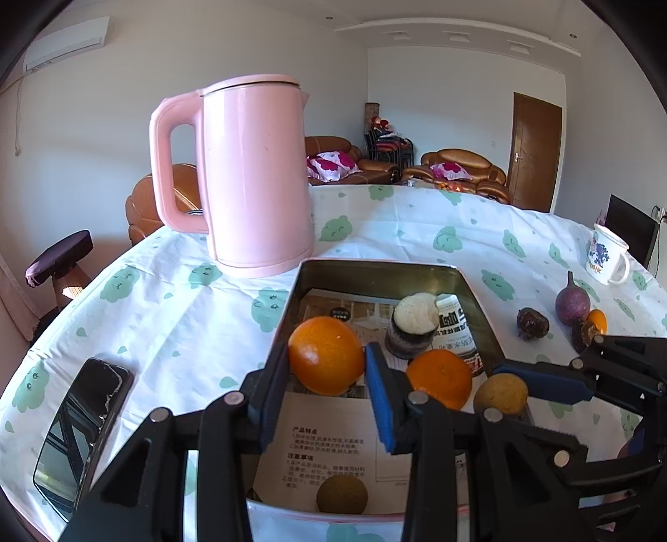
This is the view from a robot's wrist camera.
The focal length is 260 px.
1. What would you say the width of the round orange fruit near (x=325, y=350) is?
1.5 inches
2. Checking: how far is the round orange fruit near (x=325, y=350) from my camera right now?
4.3 inches
